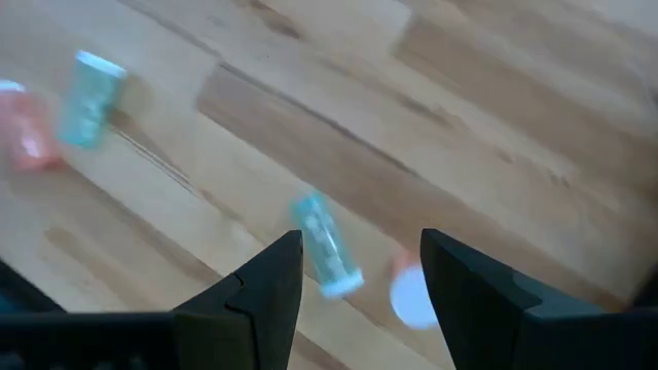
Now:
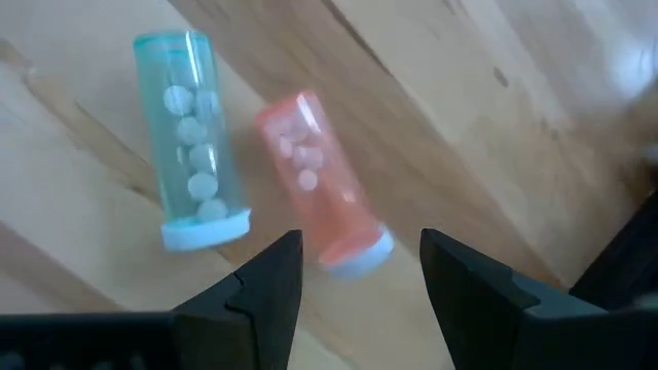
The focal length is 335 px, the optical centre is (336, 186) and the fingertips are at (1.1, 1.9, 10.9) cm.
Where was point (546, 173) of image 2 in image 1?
[568, 212]
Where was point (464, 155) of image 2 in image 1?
[489, 214]
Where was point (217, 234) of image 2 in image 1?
[343, 286]
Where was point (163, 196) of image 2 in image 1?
[318, 272]
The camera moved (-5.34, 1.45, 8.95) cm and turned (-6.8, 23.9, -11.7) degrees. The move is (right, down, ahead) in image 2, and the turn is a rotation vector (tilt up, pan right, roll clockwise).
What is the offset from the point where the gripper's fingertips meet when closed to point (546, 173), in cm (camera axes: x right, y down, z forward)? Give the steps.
In image 1: (568, 212)
Lens distortion: small
Corrected for the turn = (568, 212) rotated by (6.8, -23.9, 11.7) degrees = (395, 197)
Parallax in x = 395 − 546 = -151 px
Pixels from centre = 395 − 336 = 59 px
Depth = (focal length × move right − pixels from centre × move ahead) / parallax = (335 × (-5.34) − 59 × 8.95) / (-151) = (-1788.9 − 528.05) / (-151) = -2316.95 / (-151) = 15.3 cm
Right of the camera = (x − centre x) × depth / focal length = (546 − 336) × 15.3 / 335 = 9.6 cm
Down from the camera = (y − centre y) × depth / focal length = (173 − 186) × 15.3 / 335 = -0.6 cm
Offset = (right, down, depth) − fingertips = (9.6, -0.6, 15.3) − (1.1, 1.9, 10.9) = (8.5, -2.5, 4.4) cm
Would the fingertips close on that exact spot? no
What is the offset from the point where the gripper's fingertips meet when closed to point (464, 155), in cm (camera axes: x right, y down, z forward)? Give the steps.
In image 1: (489, 214)
Lens distortion: small
Corrected for the turn = (489, 214) rotated by (6.8, -23.9, 11.7) degrees = (336, 187)
Parallax in x = 336 − 464 = -128 px
Pixels from centre = 336 − 336 = 0 px
Depth = (focal length × move right − pixels from centre × move ahead) / parallax = (335 × (-5.34) − 0 × 8.95) / (-128) = (-1788.9 − 0) / (-128) = -1788.9 / (-128) = 14.0 cm
Right of the camera = (x − centre x) × depth / focal length = (464 − 336) × 14.0 / 335 = 5.3 cm
Down from the camera = (y − centre y) × depth / focal length = (155 − 186) × 14.0 / 335 = -1.3 cm
Offset = (right, down, depth) − fingertips = (5.3, -1.3, 14.0) − (1.1, 1.9, 10.9) = (4.2, -3.2, 3.1) cm
Would the fingertips close on that exact spot? no
